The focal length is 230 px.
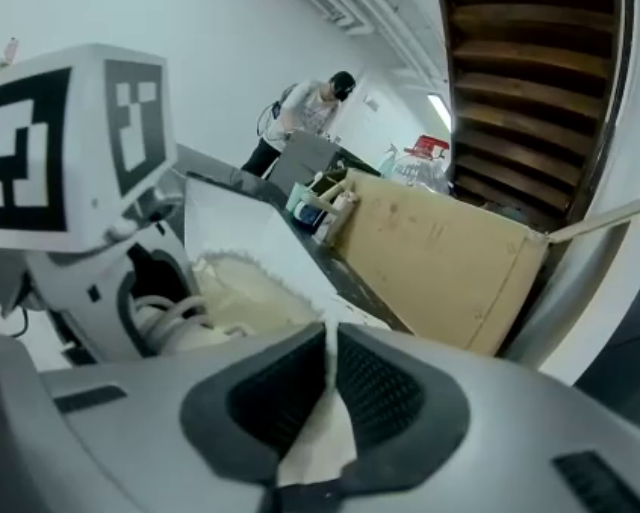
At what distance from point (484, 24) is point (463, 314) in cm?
198.6

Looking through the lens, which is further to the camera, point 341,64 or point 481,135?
point 341,64

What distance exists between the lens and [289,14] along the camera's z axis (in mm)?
1524

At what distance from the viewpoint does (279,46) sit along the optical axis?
5.632 ft

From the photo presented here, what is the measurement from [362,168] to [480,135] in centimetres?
164.6

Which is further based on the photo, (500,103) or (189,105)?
(189,105)

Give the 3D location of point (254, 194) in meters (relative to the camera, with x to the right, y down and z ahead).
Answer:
(-0.225, -0.207, 0.746)

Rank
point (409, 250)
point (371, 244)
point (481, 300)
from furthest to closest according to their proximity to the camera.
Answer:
point (371, 244)
point (409, 250)
point (481, 300)

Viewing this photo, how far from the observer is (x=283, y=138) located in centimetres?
166.7

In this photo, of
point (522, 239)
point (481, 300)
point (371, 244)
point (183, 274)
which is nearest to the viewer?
point (183, 274)

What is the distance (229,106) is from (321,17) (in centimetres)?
146.5

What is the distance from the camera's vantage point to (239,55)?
162.5 centimetres

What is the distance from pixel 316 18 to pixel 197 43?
1.319 metres

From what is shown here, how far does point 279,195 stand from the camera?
35.14 inches

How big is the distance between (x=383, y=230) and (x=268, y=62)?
2391 millimetres

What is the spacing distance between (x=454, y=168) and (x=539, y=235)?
2.429 metres

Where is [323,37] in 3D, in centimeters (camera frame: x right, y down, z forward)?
(0.9, -241.2, 181.3)

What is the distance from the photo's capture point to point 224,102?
1865 mm

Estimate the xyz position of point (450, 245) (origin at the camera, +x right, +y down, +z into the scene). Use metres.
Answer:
(0.242, -0.013, 0.391)

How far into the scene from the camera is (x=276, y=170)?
1316 millimetres

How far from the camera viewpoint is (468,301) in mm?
365

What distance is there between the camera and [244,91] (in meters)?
1.884
